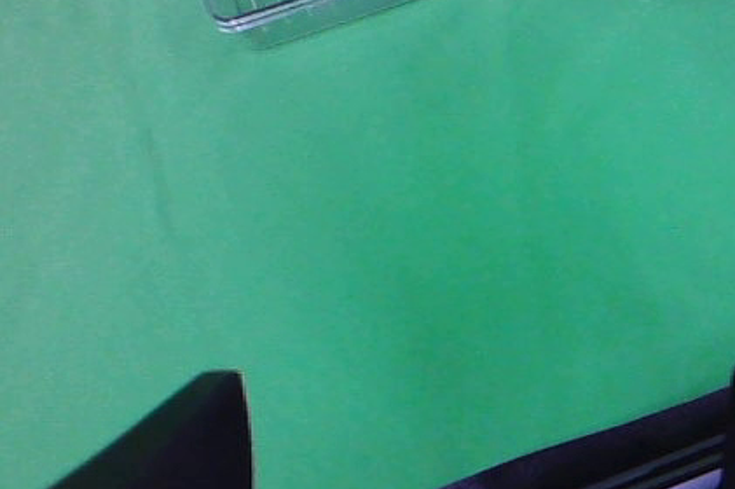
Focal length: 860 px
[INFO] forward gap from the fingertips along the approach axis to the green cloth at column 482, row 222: 10.3 inches
